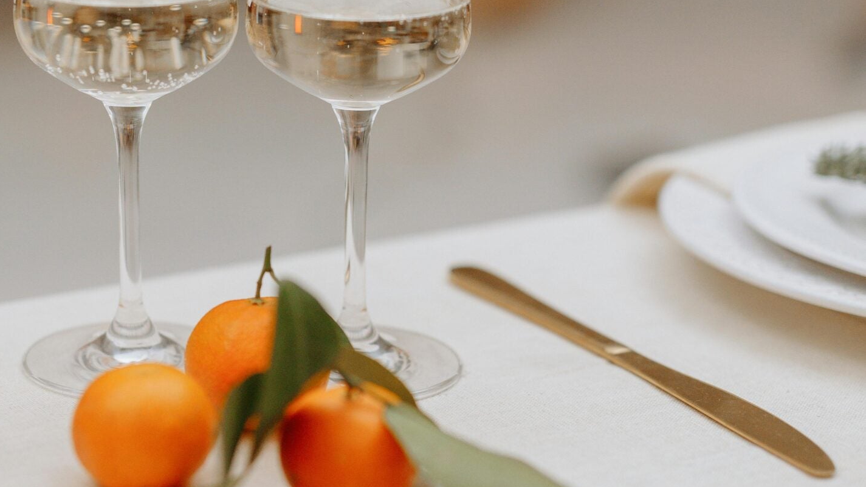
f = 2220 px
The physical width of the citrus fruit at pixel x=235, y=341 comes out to 5 centimeters.
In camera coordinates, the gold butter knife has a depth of 80 centimeters.
